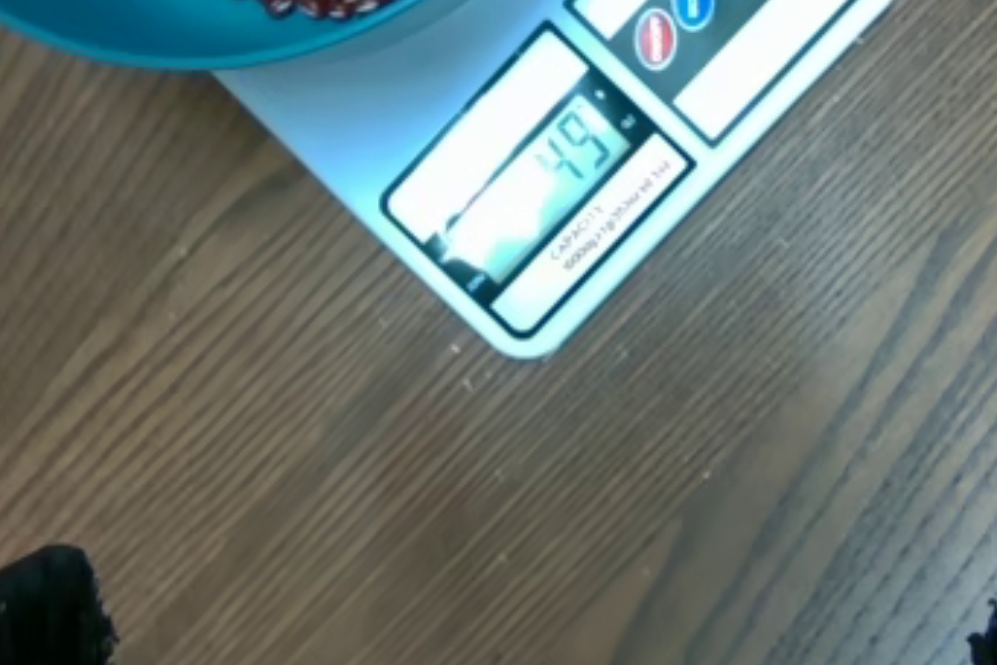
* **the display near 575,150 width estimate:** 2.1 centimetres
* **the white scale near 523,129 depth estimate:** 25.4 centimetres
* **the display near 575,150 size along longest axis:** 5.4 centimetres
